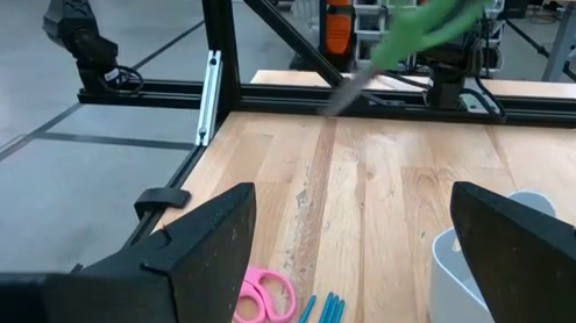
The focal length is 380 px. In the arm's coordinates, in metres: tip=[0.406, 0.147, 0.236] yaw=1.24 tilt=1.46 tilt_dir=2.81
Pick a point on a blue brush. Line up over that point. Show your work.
Blue brush: at (310, 304)
Where the gripper would land: below the image
Error right in the image ≈ -0.027 m
Error up in the image ≈ 0.138 m
Image right, in the arm's axes = (cos(yaw), sin(yaw)) = (cos(1.24), sin(1.24)) = (0.325, 0.946)
Image up, in the arm's axes = (-sin(yaw), cos(yaw)) = (-0.946, 0.325)
Move = error right × image right + error up × image up = -0.027 × (0.325, 0.946) + 0.138 × (-0.946, 0.325) = (-0.139, 0.019) m
New position = tip + move = (0.406, 0.147) + (-0.139, 0.019) = (0.267, 0.166) m
Distance to move = √((-0.139)² + 0.019²) = 0.140 m
Lined up before the move (within 0.02 m)? 0.140 ≥ 0.02, so no
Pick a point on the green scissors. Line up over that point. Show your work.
Green scissors: at (413, 36)
Where the gripper would land: below the image
Error right in the image ≈ 0.038 m
Error up in the image ≈ 0.099 m
Image right, in the arm's axes = (cos(yaw), sin(yaw)) = (cos(1.24), sin(1.24)) = (0.325, 0.946)
Image up, in the arm's axes = (-sin(yaw), cos(yaw)) = (-0.946, 0.325)
Move = error right × image right + error up × image up = 0.038 × (0.325, 0.946) + 0.099 × (-0.946, 0.325) = (-0.081, 0.068) m
New position = tip + move = (0.406, 0.147) + (-0.081, 0.068) = (0.325, 0.215) m
Distance to move = √((-0.081)² + 0.068²) = 0.106 m
Lined up before the move (within 0.02 m)? 0.106 ≥ 0.02, so no
